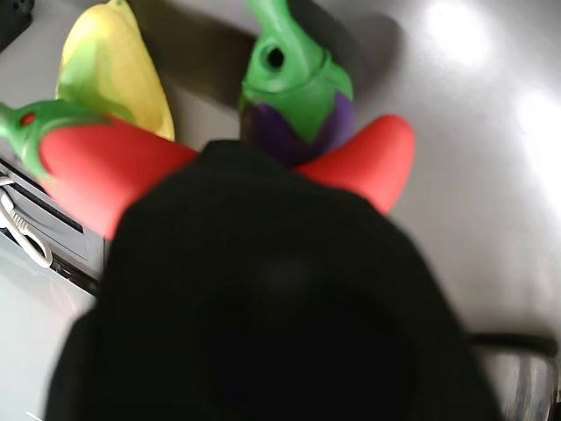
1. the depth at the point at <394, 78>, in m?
The camera is 0.115 m from the point at <394, 78>.
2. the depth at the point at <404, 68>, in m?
The camera is 0.111 m from the point at <404, 68>.
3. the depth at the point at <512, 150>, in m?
The camera is 0.118 m from the point at <512, 150>.
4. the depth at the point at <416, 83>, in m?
The camera is 0.114 m from the point at <416, 83>.
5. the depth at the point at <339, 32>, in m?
The camera is 0.108 m from the point at <339, 32>.
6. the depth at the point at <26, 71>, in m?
The camera is 0.162 m from the point at <26, 71>.
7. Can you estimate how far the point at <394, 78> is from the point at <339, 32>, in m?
That's roughly 0.024 m.
